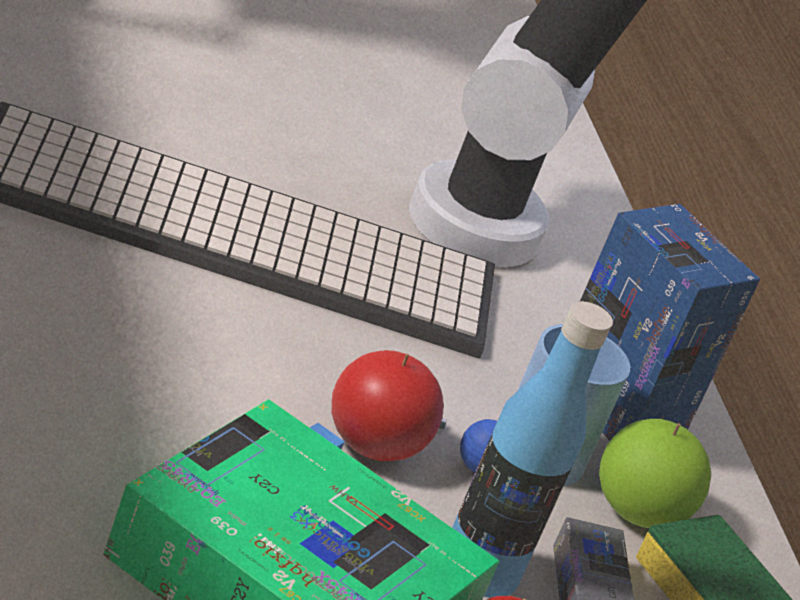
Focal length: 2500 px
Q1. Tell me the distance between the camera and the box @ (667, 310). Measure in metres.
A1. 1.90m

Q2. Tell me the distance between the camera and pixel (719, 27). Measure in metres.
A2. 4.46m

Q3. Tell me the distance between the camera and pixel (415, 9). Measure in metres.
A3. 2.47m

Q4. Tell me the distance between the camera and pixel (626, 586). Measure in metres.
A4. 1.78m

Q5. Tell me the distance between the camera and the keyboard @ (243, 231). Measure in metres.
A5. 2.02m

Q6. Tell me the distance between the camera and the bottle @ (533, 451). Measure in metres.
A6. 1.69m

